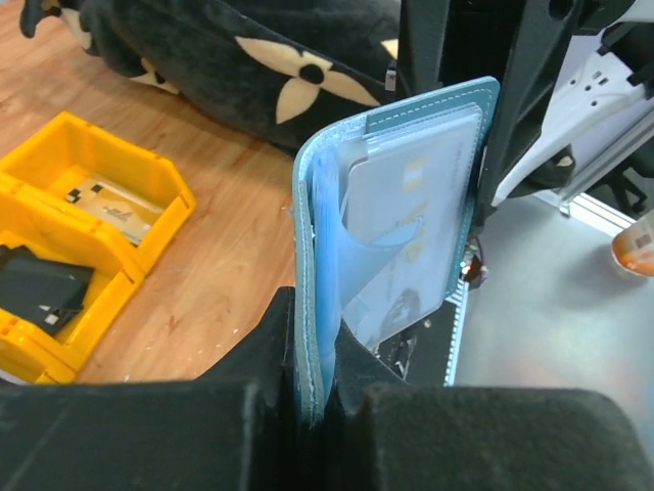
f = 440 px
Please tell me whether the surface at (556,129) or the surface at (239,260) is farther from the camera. The surface at (239,260)
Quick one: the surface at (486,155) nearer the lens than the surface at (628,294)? Yep
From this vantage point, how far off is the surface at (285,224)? Roughly 24.3 inches
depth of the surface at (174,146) Roughly 24.7 inches
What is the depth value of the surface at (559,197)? Roughly 34.3 inches
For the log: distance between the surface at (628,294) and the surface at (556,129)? Roughly 18.3 inches
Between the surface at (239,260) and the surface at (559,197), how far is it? Roughly 25.7 inches
